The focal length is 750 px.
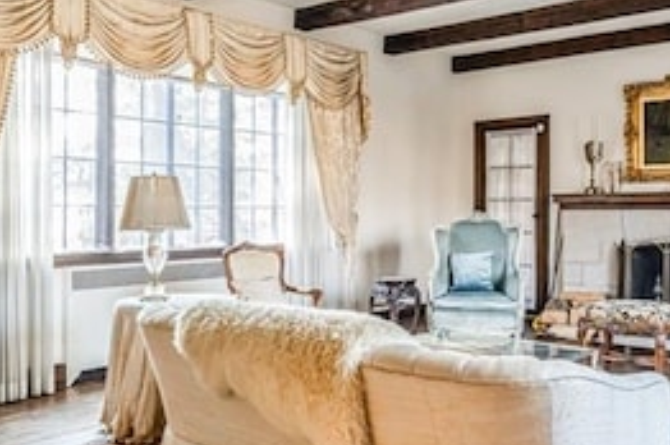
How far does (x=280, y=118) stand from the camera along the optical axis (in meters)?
6.73

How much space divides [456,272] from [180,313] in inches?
134

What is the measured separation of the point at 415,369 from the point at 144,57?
4053 mm

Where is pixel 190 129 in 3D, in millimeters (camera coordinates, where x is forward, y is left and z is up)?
(6127, 1083, 711)

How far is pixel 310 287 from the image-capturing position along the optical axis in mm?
6838

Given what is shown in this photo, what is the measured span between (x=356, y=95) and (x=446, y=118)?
150cm

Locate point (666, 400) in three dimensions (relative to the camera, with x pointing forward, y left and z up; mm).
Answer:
(2410, -1131, -605)

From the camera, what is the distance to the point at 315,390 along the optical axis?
236 centimetres

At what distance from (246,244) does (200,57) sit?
1.43 meters

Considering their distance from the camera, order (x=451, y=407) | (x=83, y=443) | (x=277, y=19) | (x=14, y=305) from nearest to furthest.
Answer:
(x=451, y=407) < (x=83, y=443) < (x=14, y=305) < (x=277, y=19)

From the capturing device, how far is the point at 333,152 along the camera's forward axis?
7.01 meters

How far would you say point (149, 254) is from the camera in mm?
4537

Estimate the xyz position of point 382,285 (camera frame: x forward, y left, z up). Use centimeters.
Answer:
(702, -47, -60)

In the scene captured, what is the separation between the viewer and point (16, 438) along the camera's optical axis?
163 inches

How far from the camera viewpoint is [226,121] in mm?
6366

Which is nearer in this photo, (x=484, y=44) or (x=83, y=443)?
(x=83, y=443)

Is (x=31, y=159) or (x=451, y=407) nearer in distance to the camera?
(x=451, y=407)

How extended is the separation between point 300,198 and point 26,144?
7.69 ft

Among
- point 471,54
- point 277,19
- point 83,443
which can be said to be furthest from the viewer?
point 471,54

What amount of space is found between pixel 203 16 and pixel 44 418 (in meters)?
3.08

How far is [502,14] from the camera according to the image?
6.76 meters

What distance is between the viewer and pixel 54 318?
5.21m

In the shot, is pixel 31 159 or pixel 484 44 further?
pixel 484 44
